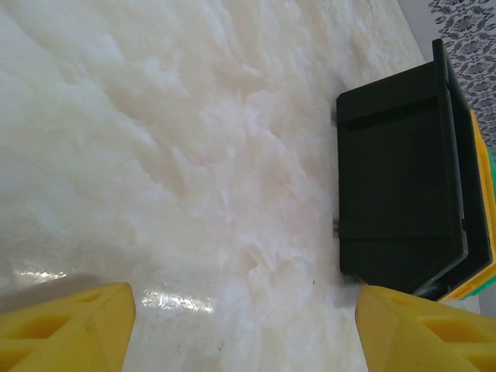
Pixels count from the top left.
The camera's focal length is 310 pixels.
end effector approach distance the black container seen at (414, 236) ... 8.5 cm
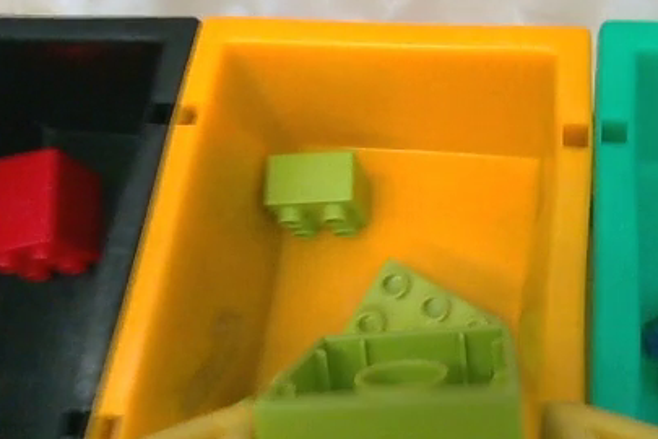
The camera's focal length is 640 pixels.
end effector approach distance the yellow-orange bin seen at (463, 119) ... 14.2 cm
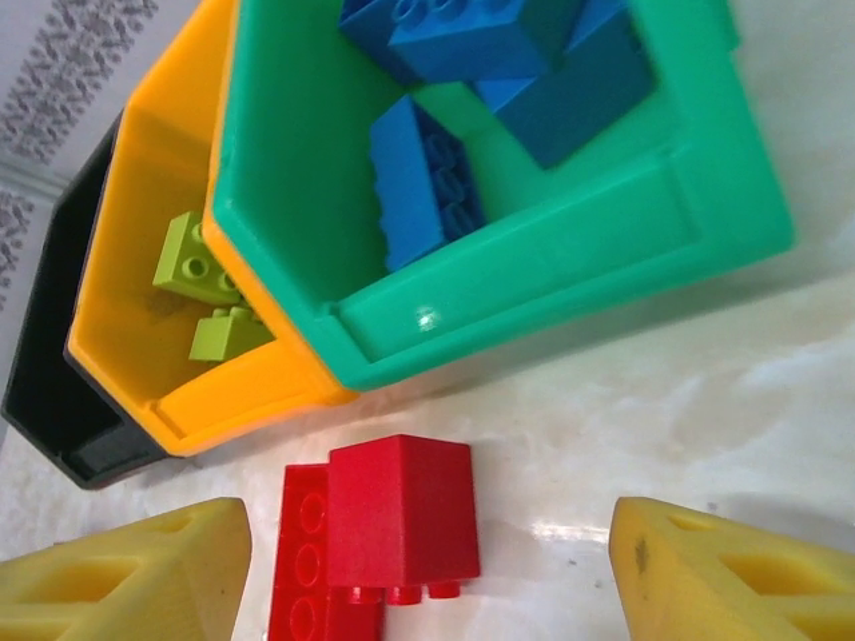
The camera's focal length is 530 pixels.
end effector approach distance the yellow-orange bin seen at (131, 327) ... 13.6 cm
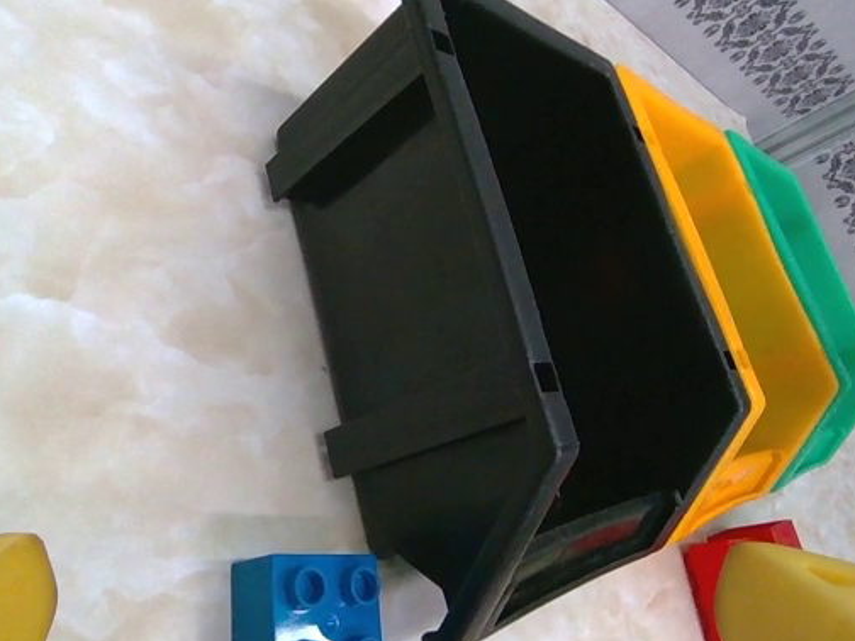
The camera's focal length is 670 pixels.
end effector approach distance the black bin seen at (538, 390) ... 5.3 cm
